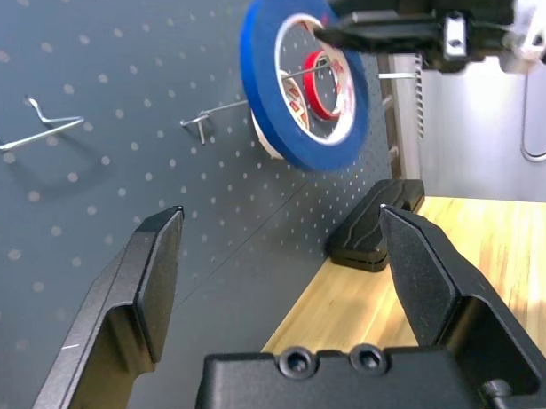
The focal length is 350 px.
Question: The spot at pixel (388, 35) or the spot at pixel (487, 347), farther from camera?
Answer: The spot at pixel (388, 35).

Question: The spot at pixel (502, 350) — depth?
Answer: 7.3 centimeters.

Question: Tell me how far into the scene the spot at pixel (495, 342) sits, measured from the camera.
Answer: 7.5 centimeters.

Question: The spot at pixel (470, 308) is how far from the spot at pixel (487, 347)?
Answer: 0.9 centimeters.

Question: Is it the case that the spot at pixel (470, 308) lies farther from the camera than the spot at pixel (316, 124)?
Answer: No.

